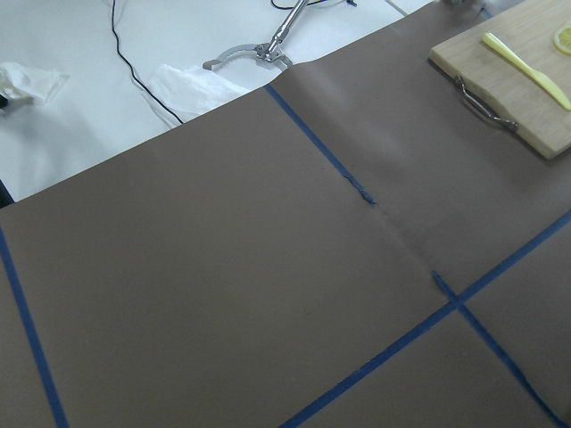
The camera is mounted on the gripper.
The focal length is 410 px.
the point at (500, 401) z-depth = 41.0 centimetres
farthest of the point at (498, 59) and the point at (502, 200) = the point at (498, 59)
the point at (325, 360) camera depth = 42.7 centimetres
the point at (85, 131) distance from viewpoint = 69.8 centimetres
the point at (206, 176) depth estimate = 53.7 centimetres
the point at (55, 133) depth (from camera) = 69.5 centimetres
